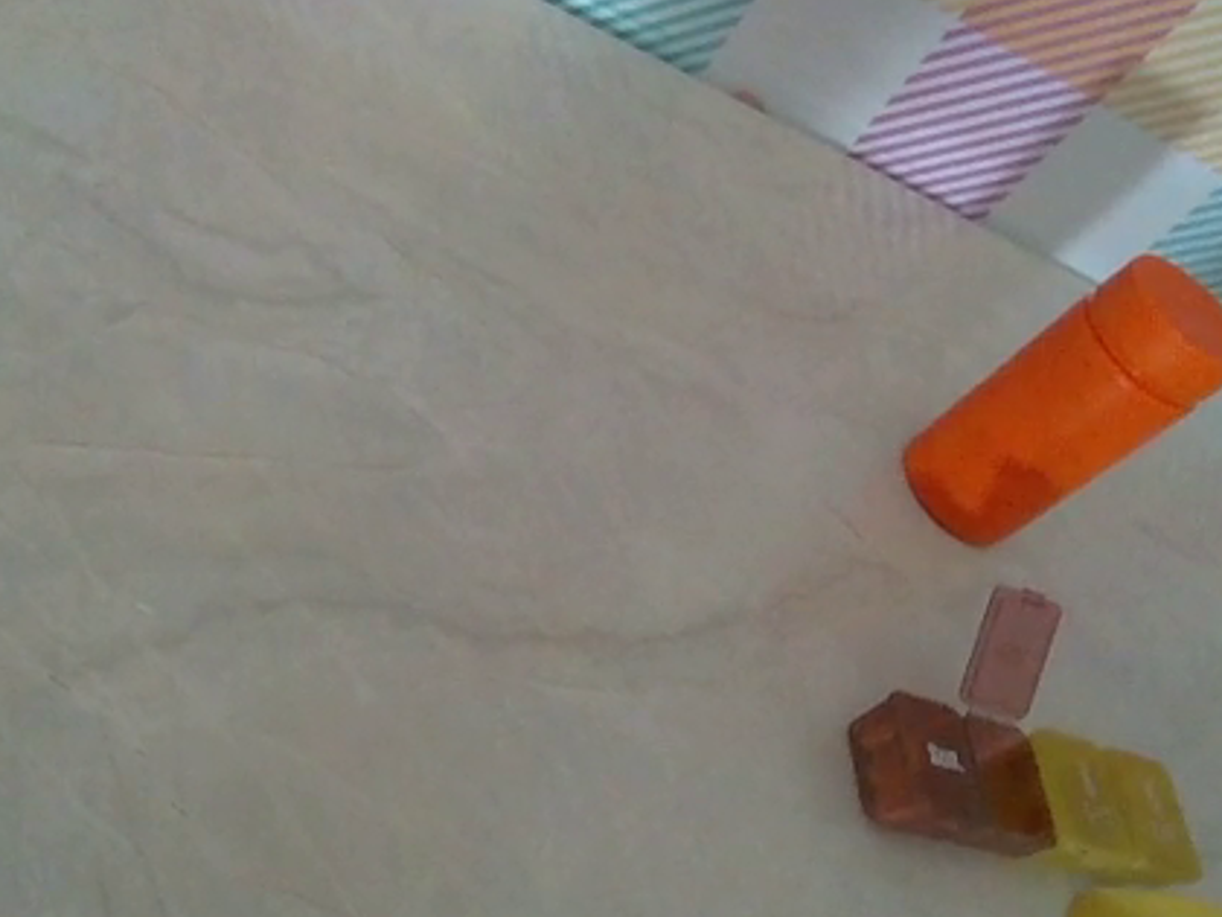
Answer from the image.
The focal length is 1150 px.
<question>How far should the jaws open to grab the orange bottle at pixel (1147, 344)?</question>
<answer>roughly 5.0 centimetres</answer>
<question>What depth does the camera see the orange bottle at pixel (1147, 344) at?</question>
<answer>roughly 36.2 centimetres</answer>
